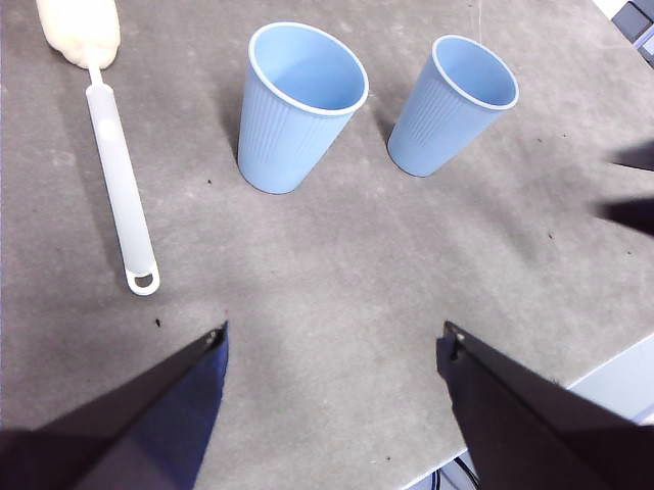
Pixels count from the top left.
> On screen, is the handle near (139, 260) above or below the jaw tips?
The handle near (139, 260) appears above the jaw tips in the photo.
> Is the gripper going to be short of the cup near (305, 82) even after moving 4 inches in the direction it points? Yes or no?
Yes.
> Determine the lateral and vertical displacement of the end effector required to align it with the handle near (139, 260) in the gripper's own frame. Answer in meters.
The sideways and vertical offset from the gripper's axis to the handle near (139, 260) is 0.125 meters left and 0.042 meters down.
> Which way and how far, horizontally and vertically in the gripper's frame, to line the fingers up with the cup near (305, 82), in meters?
The in-plane displacement from the gripper axis to the cup near (305, 82) amounts to 0.023 meters left and 0.065 meters up.
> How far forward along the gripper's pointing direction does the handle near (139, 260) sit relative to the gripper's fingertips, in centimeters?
16.2 centimeters or so.
